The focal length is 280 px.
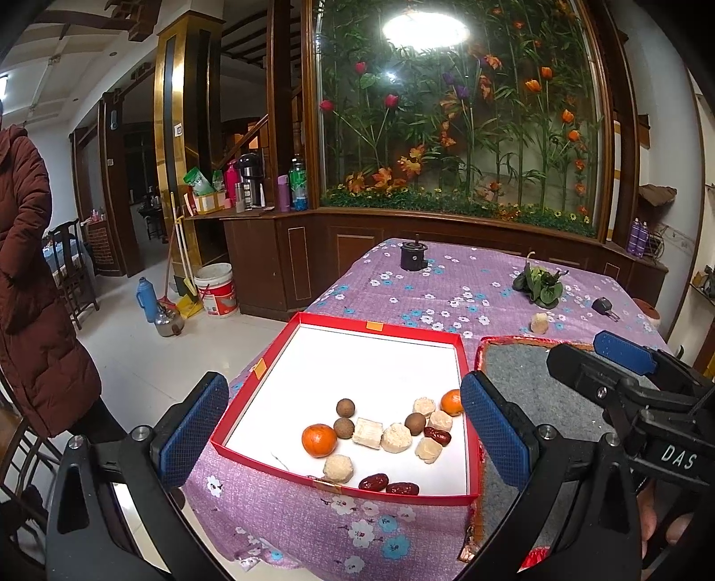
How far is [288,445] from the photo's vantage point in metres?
0.253

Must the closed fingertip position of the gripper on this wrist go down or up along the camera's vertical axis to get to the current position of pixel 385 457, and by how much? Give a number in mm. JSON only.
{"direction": "down", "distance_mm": 132}

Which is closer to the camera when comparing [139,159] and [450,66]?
[450,66]

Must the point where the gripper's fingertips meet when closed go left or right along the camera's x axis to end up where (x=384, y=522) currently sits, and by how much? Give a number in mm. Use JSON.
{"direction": "right", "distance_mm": 36}

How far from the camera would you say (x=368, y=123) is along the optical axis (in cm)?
134.8

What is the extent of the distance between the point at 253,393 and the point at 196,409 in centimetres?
24.9

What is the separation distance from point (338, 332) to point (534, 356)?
1.064 feet

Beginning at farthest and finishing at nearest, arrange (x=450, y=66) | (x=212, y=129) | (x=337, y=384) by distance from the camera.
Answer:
1. (x=212, y=129)
2. (x=450, y=66)
3. (x=337, y=384)

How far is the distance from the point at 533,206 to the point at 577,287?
0.952m

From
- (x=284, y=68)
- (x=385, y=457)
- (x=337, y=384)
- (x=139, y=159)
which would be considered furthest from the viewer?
(x=139, y=159)

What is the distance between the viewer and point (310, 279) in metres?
1.802

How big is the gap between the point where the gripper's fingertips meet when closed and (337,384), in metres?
0.224

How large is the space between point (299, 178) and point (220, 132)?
3.565 ft

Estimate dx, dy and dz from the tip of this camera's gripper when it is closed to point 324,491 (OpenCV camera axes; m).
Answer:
(-0.017, 0.149, 0.076)

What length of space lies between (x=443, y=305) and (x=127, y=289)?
3.339m

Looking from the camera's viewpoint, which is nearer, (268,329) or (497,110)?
(497,110)

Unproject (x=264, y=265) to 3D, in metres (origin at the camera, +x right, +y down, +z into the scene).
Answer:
(-0.505, -0.174, 1.715)

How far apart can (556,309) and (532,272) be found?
0.104 meters

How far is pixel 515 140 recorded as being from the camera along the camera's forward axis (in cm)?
112.9

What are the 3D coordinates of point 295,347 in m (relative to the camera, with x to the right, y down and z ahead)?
(-0.071, 0.082, 0.402)

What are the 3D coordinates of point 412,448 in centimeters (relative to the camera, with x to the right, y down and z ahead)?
(7.2, 16.2, 24.8)

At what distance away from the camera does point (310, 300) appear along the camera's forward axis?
6.107ft

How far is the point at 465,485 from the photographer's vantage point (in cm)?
20.2

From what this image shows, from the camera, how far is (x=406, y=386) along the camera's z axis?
0.332 meters

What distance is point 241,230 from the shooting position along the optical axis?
1.643 metres

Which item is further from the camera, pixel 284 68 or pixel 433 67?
pixel 284 68

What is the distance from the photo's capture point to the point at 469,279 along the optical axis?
2.072 feet
